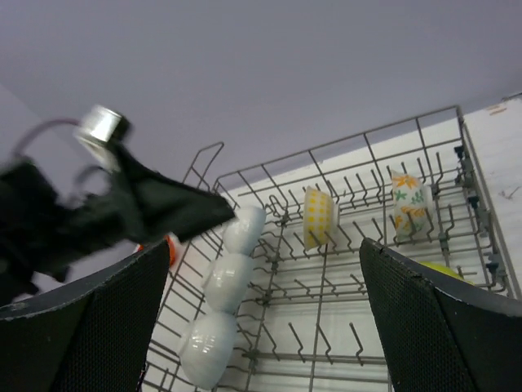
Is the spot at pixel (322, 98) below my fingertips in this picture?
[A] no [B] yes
[A]
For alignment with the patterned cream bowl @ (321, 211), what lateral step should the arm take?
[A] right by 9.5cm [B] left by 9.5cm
[A]
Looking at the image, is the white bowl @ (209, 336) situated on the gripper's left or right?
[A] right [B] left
[B]
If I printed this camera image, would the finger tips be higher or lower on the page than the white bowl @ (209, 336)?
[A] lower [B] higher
[B]
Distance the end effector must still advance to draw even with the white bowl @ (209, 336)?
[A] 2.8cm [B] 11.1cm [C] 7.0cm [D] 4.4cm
[C]
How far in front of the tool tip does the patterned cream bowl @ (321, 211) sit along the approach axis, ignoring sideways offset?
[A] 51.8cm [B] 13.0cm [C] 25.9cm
[C]
